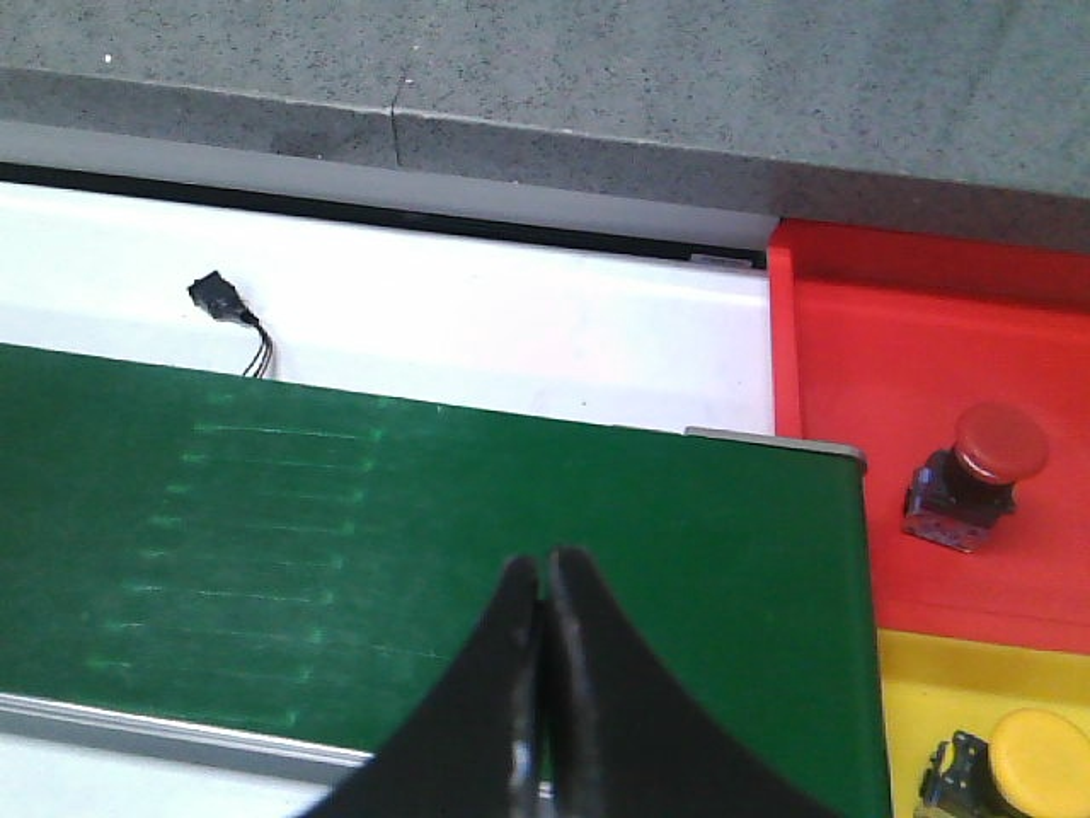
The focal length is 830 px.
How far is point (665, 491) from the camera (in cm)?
34.7
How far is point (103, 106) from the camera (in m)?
0.48
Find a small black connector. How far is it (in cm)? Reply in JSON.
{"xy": [213, 293], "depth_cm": 48.1}
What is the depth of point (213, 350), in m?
0.47
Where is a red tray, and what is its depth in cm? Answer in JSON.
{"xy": [903, 331], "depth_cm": 48.8}
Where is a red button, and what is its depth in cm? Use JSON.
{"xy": [1000, 443], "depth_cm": 35.6}
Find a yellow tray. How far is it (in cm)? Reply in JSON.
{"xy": [944, 685], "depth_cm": 36.7}
